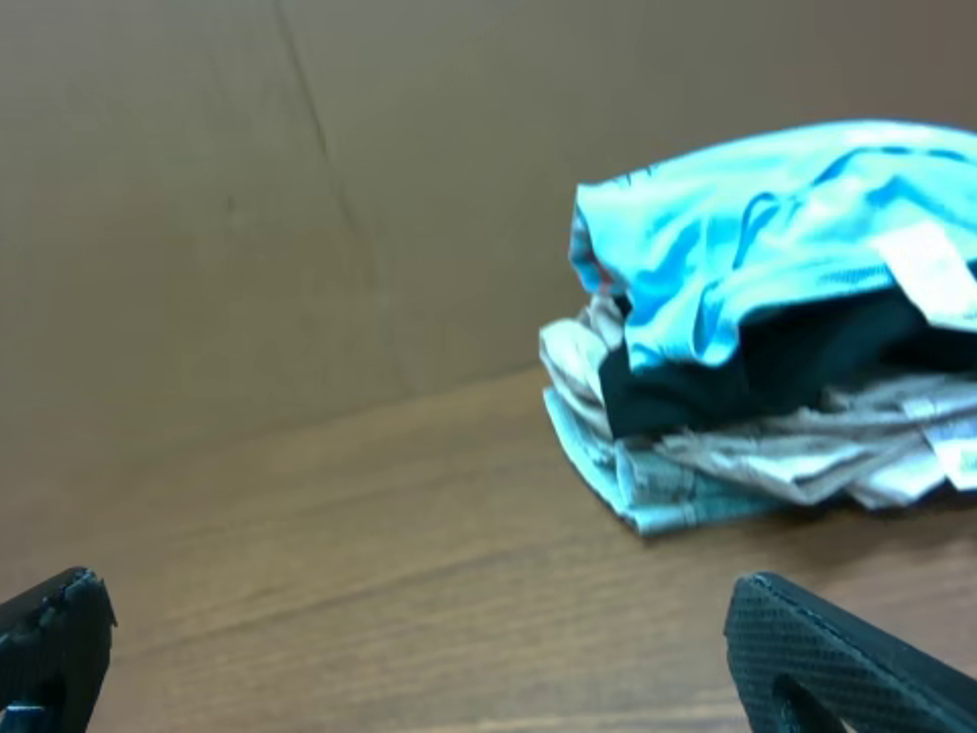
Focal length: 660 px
- To tow the white tag located at <923, 257> further from the centre of the photo, which side of it should the rope be tied to, left or right?
- Right
- If this photo were placed immediately to the left of another photo, would the black cloth located at <823, 343> be closer to the join than to this photo's outer edge?
- Yes
